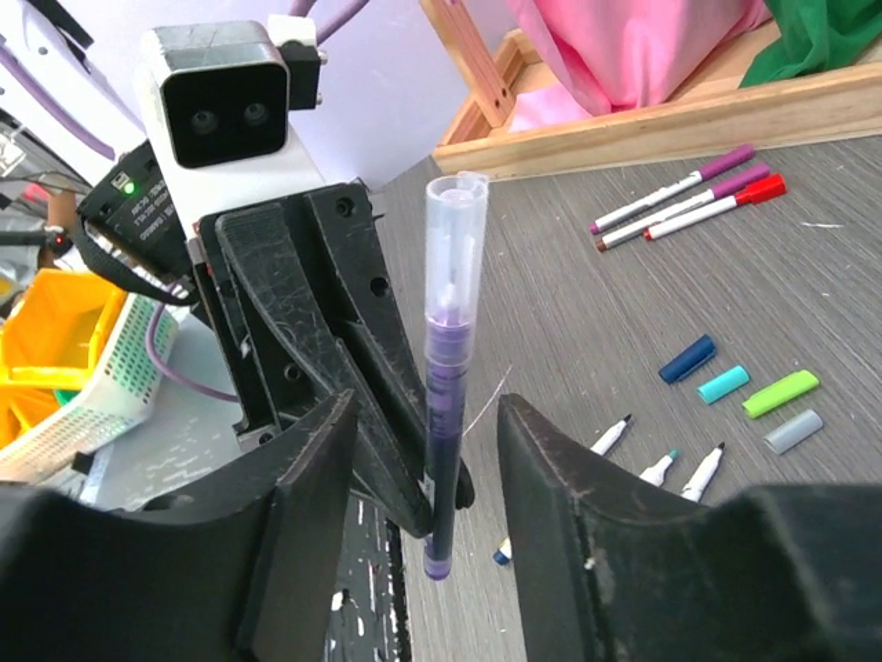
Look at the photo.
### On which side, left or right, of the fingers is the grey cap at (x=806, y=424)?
right

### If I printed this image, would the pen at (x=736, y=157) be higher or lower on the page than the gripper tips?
higher

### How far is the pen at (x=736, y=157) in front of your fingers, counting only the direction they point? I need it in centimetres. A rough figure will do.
31 centimetres

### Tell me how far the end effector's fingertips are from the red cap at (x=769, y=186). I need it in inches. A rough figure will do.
15 inches

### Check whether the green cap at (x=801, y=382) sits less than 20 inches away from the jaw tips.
yep

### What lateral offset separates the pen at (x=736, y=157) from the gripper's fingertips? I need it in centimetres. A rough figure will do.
right 25 centimetres

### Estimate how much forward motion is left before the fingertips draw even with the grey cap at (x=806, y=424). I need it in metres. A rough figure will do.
0.08 metres

